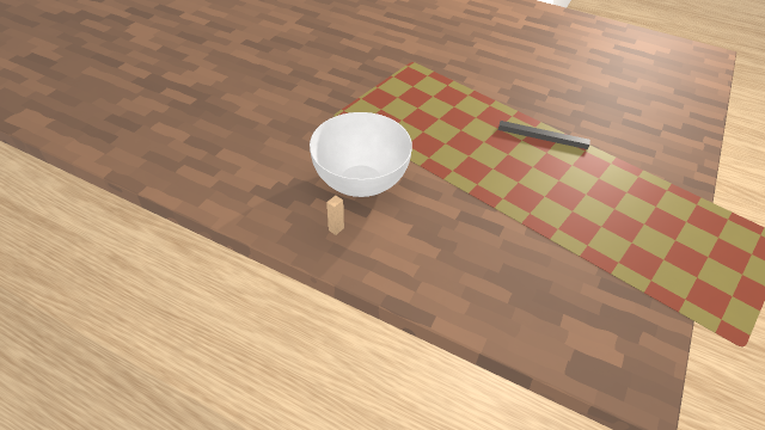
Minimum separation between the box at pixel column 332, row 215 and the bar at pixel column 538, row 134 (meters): 0.299
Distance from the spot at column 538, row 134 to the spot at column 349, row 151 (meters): 0.282
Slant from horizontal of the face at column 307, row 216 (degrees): 0
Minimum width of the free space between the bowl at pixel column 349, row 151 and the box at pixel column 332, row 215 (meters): 0.019
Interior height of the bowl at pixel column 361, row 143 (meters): 0.064
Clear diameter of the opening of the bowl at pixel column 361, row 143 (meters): 0.128
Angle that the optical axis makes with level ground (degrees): 48
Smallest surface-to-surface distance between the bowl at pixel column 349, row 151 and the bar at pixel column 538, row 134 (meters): 0.174
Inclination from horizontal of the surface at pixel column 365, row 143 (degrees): 52
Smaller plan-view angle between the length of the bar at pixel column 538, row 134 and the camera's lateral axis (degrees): 18
